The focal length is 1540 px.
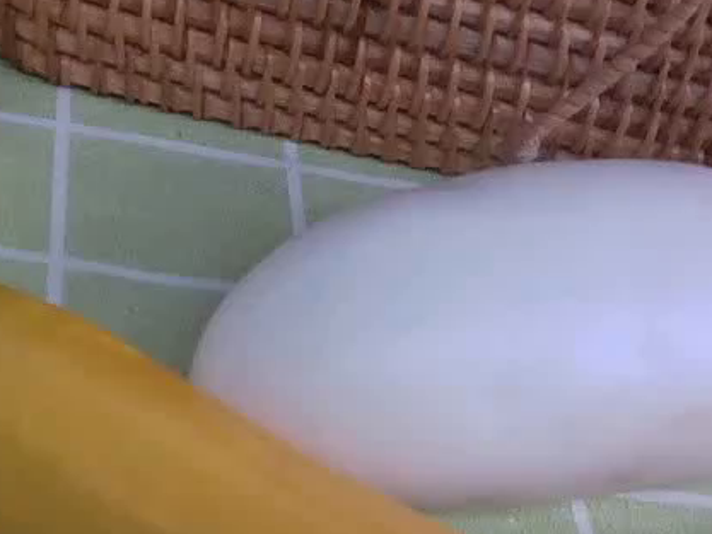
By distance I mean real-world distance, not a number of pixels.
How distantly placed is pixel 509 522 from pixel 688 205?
0.214 ft

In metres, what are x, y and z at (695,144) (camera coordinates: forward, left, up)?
(0.338, -0.073, 0.026)

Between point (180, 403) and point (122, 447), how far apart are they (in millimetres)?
14

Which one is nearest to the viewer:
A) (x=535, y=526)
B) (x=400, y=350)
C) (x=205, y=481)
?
(x=205, y=481)

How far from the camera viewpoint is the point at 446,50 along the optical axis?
1.053 feet

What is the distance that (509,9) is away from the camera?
0.31 metres

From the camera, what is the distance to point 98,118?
1.072 ft

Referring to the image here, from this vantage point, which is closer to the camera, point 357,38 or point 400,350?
point 400,350

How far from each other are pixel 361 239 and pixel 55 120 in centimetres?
9.4

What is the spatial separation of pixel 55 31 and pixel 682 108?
13.2 centimetres

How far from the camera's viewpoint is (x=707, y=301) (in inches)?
10.11

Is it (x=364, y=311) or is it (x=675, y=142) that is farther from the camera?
(x=675, y=142)

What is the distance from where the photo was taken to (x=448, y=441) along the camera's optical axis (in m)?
0.25

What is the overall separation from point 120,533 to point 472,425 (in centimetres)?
6.1

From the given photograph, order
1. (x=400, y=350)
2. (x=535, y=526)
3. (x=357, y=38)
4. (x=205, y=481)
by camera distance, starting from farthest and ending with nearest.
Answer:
(x=357, y=38) > (x=535, y=526) > (x=400, y=350) > (x=205, y=481)

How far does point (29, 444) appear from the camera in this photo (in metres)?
0.23

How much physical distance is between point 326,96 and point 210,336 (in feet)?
0.27

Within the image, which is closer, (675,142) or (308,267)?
(308,267)

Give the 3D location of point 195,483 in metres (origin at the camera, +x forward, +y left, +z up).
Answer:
(0.221, 0.023, -0.031)

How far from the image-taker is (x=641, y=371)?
0.25 metres

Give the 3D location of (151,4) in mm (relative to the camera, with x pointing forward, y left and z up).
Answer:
(315, 42, 53)

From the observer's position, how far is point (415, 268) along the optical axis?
253 mm

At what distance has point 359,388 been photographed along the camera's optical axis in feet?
0.80
